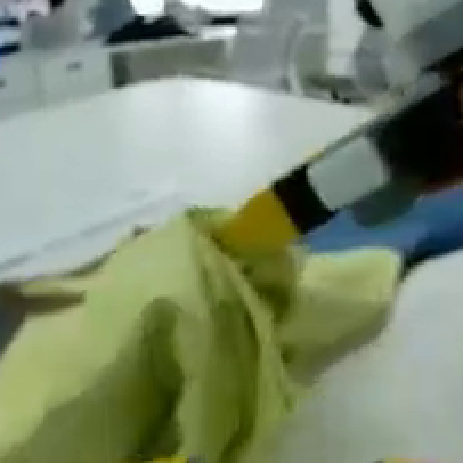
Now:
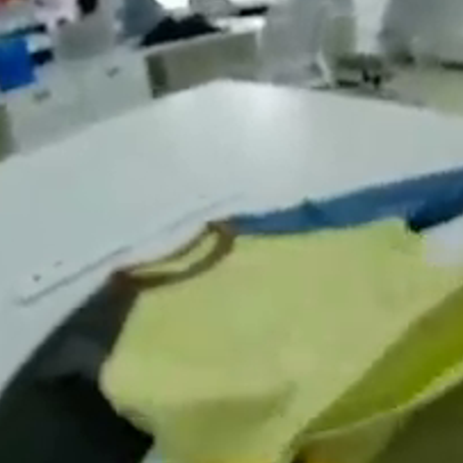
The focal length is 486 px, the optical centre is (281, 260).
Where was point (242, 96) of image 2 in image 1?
[202, 93]
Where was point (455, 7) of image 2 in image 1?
hidden
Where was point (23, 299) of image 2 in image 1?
out of view
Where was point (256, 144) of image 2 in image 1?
[209, 142]
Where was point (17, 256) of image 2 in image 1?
out of view
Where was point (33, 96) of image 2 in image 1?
out of view
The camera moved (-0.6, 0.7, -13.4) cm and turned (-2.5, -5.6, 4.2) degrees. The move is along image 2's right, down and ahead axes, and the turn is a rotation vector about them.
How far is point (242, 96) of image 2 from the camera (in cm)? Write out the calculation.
Match in image 1: (202, 93)
Lens distortion: too large to triangulate
Estimated depth ~ 103.6 cm
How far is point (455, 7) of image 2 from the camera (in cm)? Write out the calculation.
Match in image 1: hidden, so can't triangulate
Estimated depth ~ 423.2 cm
